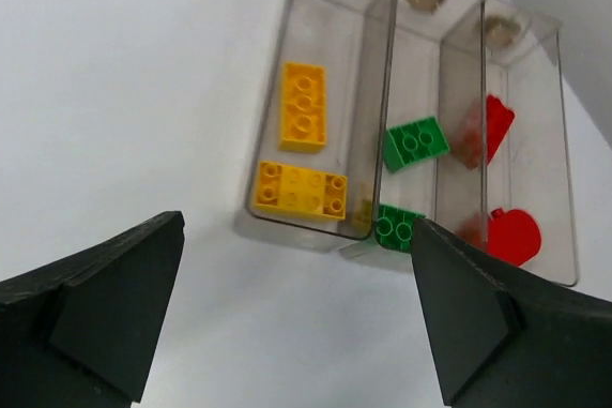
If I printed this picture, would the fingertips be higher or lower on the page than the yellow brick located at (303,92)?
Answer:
lower
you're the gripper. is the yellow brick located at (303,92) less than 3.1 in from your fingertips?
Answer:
no
